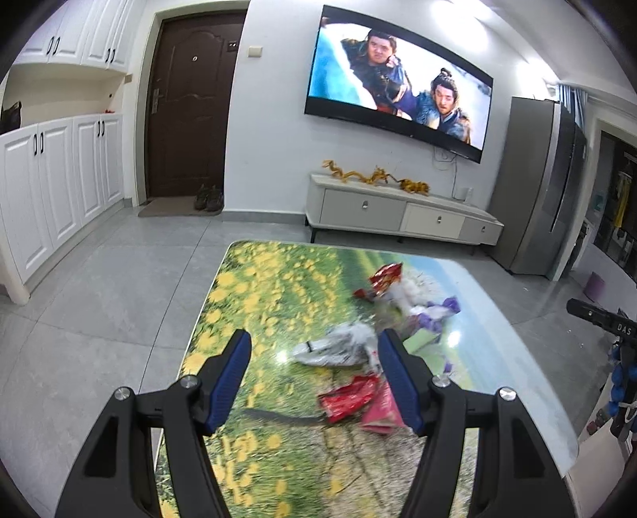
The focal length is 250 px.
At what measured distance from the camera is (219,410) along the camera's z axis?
0.07 m

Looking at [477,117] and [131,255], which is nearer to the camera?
[131,255]

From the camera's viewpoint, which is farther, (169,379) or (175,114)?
(175,114)

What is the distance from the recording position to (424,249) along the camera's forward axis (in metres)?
1.80

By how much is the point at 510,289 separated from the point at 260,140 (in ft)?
7.25

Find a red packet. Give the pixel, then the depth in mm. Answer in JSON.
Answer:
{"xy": [348, 397], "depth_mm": 226}

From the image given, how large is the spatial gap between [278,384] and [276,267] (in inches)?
9.43

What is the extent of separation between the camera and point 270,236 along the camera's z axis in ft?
5.28

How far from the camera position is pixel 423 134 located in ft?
4.88

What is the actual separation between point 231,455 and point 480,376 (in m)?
0.34

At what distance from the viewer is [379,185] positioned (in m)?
1.62

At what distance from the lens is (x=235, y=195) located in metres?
1.65

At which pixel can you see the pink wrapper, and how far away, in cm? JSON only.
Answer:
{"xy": [382, 411], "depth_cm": 19.9}

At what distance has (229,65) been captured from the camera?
4.968ft

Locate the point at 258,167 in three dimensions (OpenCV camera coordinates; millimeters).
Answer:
(-391, -695, 1558)

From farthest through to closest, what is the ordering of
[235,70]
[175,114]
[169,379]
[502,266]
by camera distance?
[502,266]
[175,114]
[235,70]
[169,379]

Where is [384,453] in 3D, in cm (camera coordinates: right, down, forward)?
(7.0, 18.6, 18.8)

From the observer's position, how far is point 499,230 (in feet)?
5.93

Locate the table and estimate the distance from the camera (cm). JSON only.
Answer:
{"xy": [247, 303], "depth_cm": 35.7}

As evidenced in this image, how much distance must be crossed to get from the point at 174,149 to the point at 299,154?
1316mm
